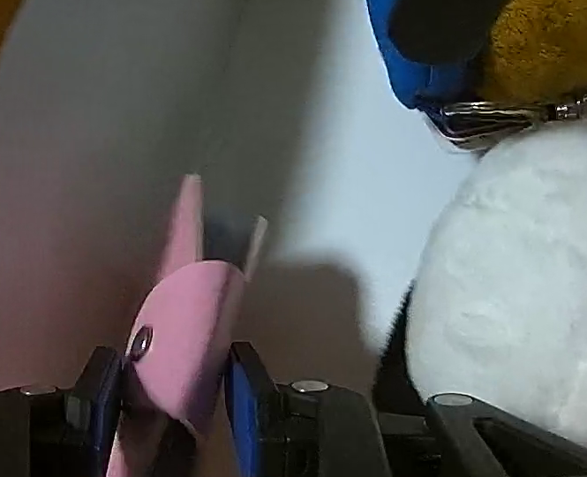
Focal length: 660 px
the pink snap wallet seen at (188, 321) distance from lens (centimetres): 14.4
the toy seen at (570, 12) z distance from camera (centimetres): 13.7
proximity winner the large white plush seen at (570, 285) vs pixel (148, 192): large white plush seen at (570, 285)
